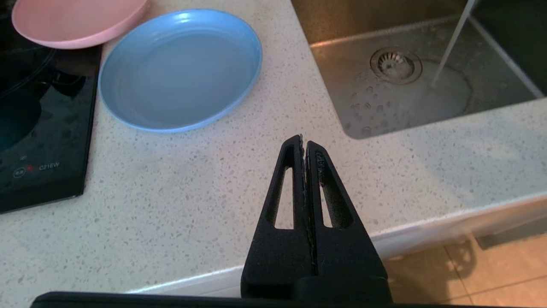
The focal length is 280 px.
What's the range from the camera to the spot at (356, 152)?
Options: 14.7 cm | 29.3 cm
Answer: 29.3 cm
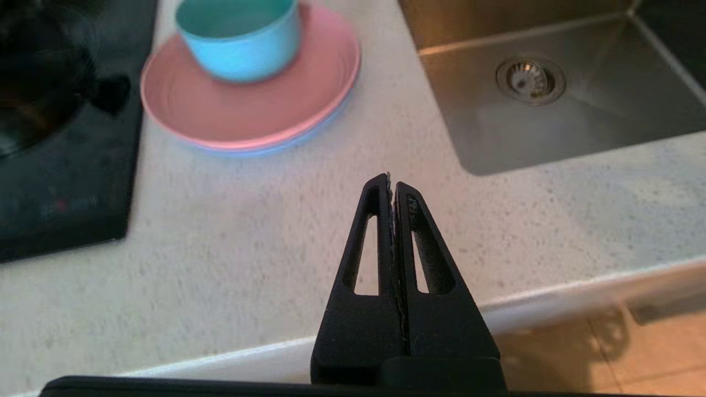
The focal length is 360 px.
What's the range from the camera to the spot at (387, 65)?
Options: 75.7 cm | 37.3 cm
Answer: 37.3 cm
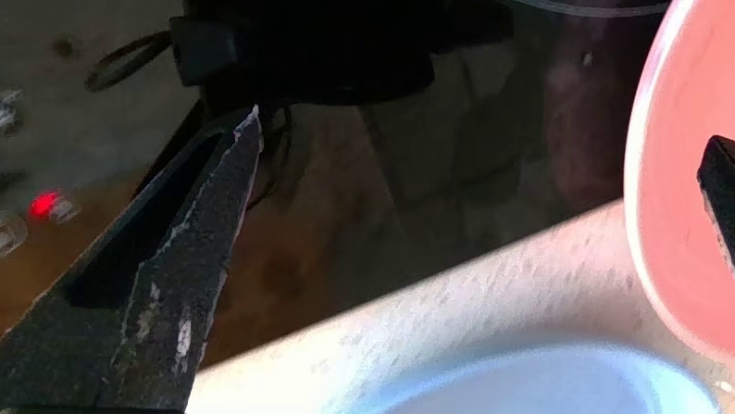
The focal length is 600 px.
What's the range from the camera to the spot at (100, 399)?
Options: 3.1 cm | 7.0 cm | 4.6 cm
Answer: 7.0 cm
